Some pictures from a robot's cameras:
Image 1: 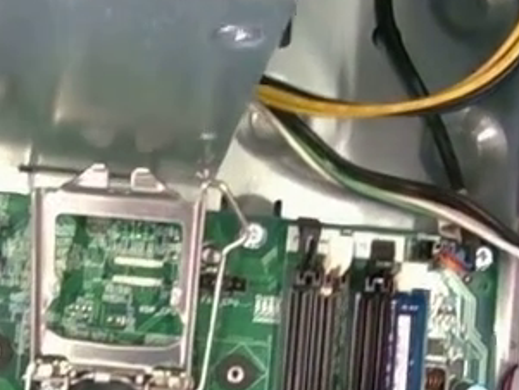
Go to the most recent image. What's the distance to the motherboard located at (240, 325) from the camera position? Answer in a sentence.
Seen from the camera, the motherboard located at (240, 325) lies at a depth of 211 mm.
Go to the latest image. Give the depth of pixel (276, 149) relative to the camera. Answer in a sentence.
Measured from the camera, pixel (276, 149) is 228 mm away.
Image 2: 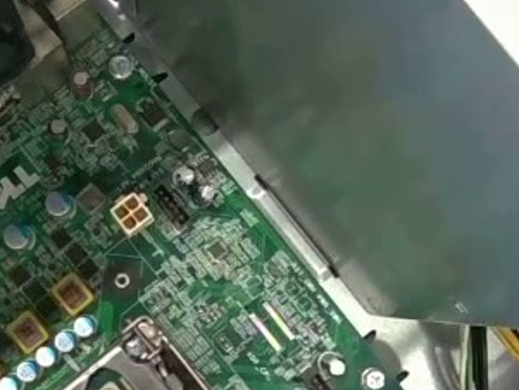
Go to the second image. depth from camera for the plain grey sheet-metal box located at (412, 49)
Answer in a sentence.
The distance between the lens and the plain grey sheet-metal box located at (412, 49) is 109 mm.
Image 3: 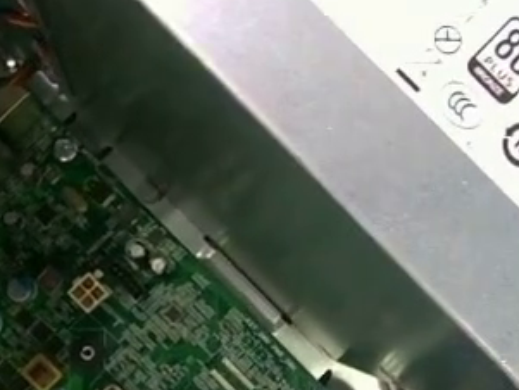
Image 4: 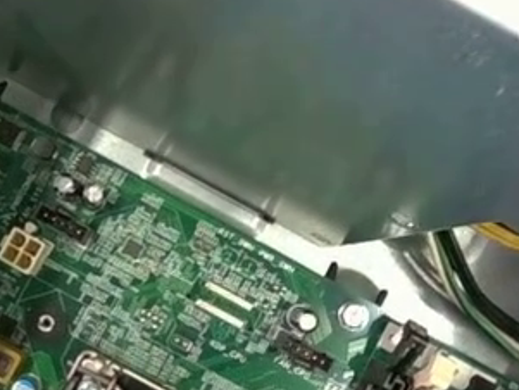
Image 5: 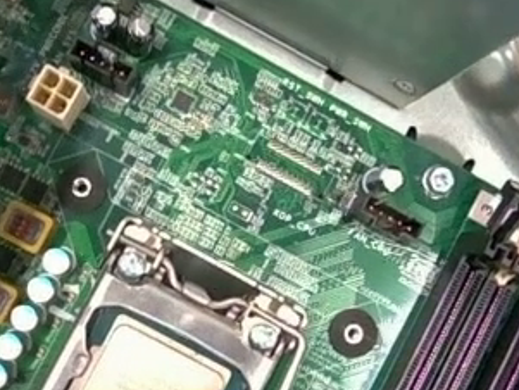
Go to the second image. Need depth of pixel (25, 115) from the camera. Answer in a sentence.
Seen from the camera, pixel (25, 115) lies at a depth of 221 mm.
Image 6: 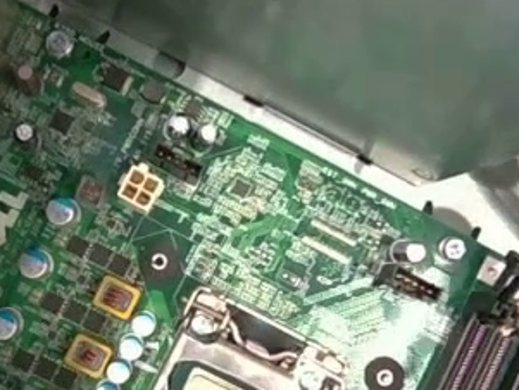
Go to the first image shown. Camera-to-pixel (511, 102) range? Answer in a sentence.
From where the picture was taken, pixel (511, 102) is about 243 mm away.
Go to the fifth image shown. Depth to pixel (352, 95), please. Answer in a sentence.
From where the picture was taken, pixel (352, 95) is about 186 mm away.
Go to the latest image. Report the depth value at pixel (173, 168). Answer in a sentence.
The camera depth at pixel (173, 168) is 201 mm.
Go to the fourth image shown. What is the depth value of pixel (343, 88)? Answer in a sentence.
The camera sees pixel (343, 88) at a depth of 92 mm.
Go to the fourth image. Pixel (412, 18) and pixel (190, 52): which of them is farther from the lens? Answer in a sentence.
Out of pixel (412, 18) and pixel (190, 52), the one further from the camera is pixel (190, 52).
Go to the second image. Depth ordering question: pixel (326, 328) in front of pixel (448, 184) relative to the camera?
no
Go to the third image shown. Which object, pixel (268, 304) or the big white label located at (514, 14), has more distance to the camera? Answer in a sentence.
From the camera's viewpoint, the farther of pixel (268, 304) and the big white label located at (514, 14) is pixel (268, 304).
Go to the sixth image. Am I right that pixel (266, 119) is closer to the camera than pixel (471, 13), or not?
no
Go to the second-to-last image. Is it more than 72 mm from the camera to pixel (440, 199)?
yes
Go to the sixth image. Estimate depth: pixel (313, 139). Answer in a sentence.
The estimated depth of pixel (313, 139) from the camera is 218 mm.
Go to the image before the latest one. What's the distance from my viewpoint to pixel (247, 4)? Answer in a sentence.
Pixel (247, 4) is at a depth of 172 mm.
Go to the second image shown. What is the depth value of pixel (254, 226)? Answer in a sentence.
Looking through the camera, pixel (254, 226) is about 228 mm away.
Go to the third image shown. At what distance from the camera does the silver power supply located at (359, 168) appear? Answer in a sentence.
The z-distance from the camera to the silver power supply located at (359, 168) is 103 mm.
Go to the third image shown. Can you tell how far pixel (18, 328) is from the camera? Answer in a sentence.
The camera depth at pixel (18, 328) is 225 mm.
